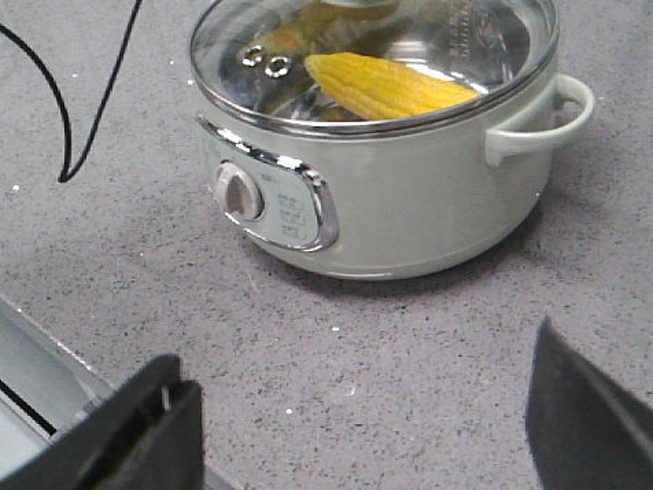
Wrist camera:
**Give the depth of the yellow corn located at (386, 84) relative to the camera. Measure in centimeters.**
46.8 centimeters

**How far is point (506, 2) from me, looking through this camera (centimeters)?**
45.0 centimeters

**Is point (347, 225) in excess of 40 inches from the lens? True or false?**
false

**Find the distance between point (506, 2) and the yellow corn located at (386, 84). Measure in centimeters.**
9.8 centimeters

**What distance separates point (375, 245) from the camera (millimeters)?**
404 millimeters

